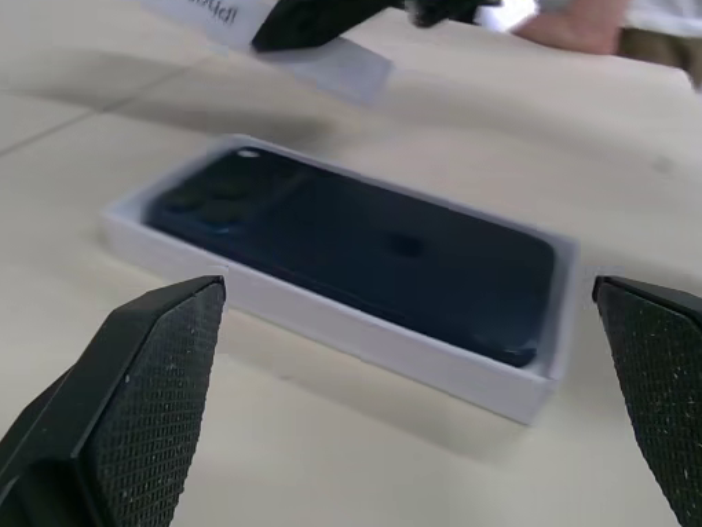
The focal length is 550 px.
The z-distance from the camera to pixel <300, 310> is 19 cm.
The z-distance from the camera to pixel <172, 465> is 8 cm.
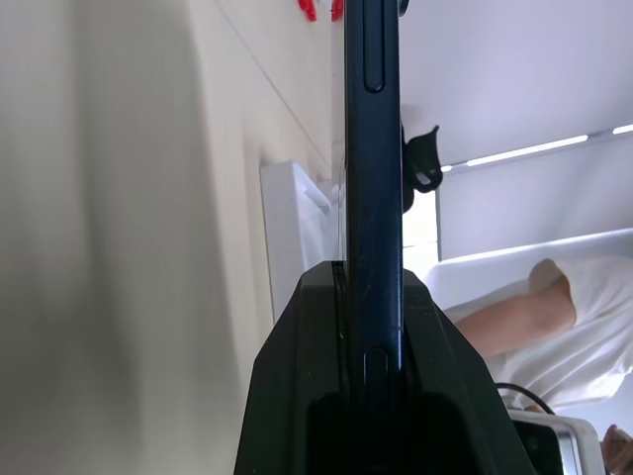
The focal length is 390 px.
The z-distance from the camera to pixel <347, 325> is 7 cm.
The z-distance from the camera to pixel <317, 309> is 7 cm.
